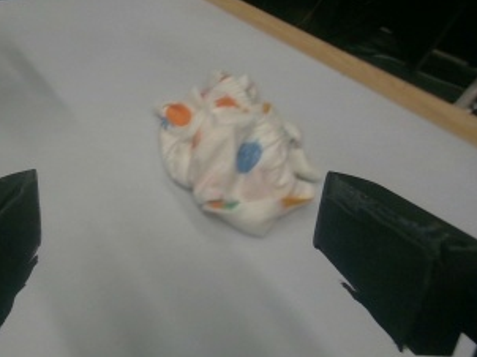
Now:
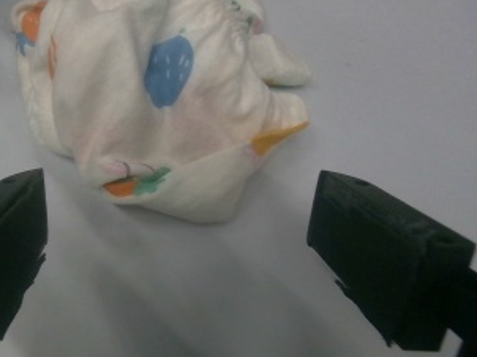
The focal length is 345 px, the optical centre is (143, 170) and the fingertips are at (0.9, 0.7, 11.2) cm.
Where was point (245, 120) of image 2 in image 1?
[280, 189]
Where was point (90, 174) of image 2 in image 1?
[201, 195]
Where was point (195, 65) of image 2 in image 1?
[261, 157]
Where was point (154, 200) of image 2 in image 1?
[230, 214]
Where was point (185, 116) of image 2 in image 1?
[252, 179]
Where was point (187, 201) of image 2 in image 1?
[245, 218]
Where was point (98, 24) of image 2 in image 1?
[221, 129]
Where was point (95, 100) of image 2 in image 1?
[212, 162]
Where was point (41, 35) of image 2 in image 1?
[191, 127]
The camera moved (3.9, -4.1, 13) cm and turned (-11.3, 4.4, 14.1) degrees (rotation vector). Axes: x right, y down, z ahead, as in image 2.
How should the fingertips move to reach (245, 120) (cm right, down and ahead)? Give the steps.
In image 1: (280, 189)
Lens distortion: small
With the camera's turn undone = (280, 189) rotated by (11.3, -4.4, -14.1) degrees = (245, 91)
Disparity in y = 91 - 120 = -29 px
Pixels from centre = 91 - 170 = -79 px
Depth = (focal length * move down - pixels from centre * move ahead) / disparity = (345 * (-4.1) - (-79) * 13) / (-29) = (-1414.5 - (-1027)) / (-29) = -387.5 / (-29) = 13.4 cm
Right of the camera = (x - centre x) * depth / focal length = (245 - 143) * 13.4 / 345 = 4.0 cm
Down from the camera = (y - centre y) * depth / focal length = (120 - 170) * 13.4 / 345 = -1.9 cm
From the fingertips = (right, down, depth) - fingertips = (4.0, -1.9, 13.4) - (0.9, 0.7, 11.2) = (3.1, -2.6, 2.2) cm
Would the fingertips close on that exact spot? no
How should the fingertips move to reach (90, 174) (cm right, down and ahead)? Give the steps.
In image 1: (201, 195)
Lens distortion: small
With the camera's turn undone = (201, 195) rotated by (11.3, -4.4, -14.1) degrees = (171, 116)
Disparity in x = 171 - 90 = 81 px
Pixels from centre = 171 - 143 = 28 px
Depth = (focal length * move right - pixels from centre * move ahead) / disparity = (345 * 3.9 - 28 * 13) / 81 = (1345.5 - 364) / 81 = 981.5 / 81 = 12.1 cm
Right of the camera = (x - centre x) * depth / focal length = (90 - 143) * 12.1 / 345 = -1.9 cm
Down from the camera = (y - centre y) * depth / focal length = (174 - 170) * 12.1 / 345 = 0.1 cm
From the fingertips = (right, down, depth) - fingertips = (-1.9, 0.1, 12.1) - (0.9, 0.7, 11.2) = (-2.8, -0.6, 0.9) cm
Would the fingertips close on that exact spot? maybe
